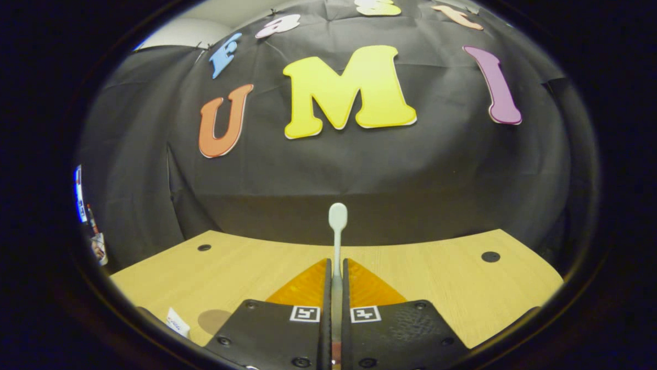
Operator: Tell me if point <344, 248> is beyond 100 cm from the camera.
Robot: Nope.
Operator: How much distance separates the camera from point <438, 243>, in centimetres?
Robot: 35.8 cm.
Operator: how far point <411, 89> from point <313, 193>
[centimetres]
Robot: 38.3 cm.
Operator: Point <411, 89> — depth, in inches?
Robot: 13.7 in.
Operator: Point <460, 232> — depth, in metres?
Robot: 0.375 m.
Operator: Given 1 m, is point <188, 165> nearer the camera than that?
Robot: Yep.
